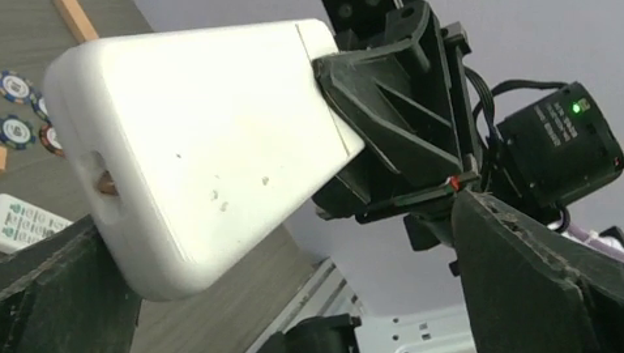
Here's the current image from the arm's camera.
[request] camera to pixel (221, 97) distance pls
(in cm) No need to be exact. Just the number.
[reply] 13
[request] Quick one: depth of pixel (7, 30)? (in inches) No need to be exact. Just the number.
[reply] 24
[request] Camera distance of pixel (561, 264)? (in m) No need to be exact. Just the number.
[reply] 0.10
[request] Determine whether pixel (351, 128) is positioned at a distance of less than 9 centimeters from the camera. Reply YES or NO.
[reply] NO
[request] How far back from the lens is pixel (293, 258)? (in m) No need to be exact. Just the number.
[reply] 0.83
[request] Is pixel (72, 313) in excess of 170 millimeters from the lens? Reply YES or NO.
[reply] NO
